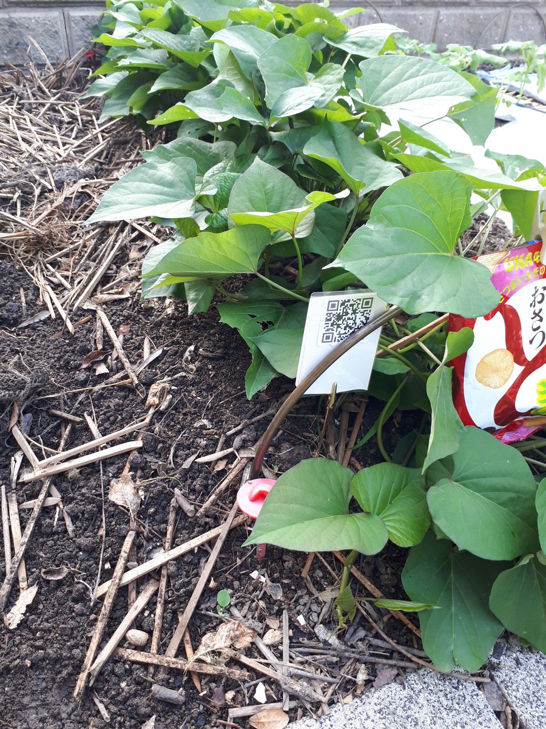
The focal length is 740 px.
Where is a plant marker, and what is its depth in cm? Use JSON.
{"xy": [255, 503], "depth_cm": 69.9}
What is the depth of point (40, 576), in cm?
70.5
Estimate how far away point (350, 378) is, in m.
0.740
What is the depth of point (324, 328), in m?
0.694
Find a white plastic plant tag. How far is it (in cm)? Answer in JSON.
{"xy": [333, 331], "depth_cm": 69.9}
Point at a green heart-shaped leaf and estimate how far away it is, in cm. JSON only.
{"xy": [420, 248], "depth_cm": 64.7}
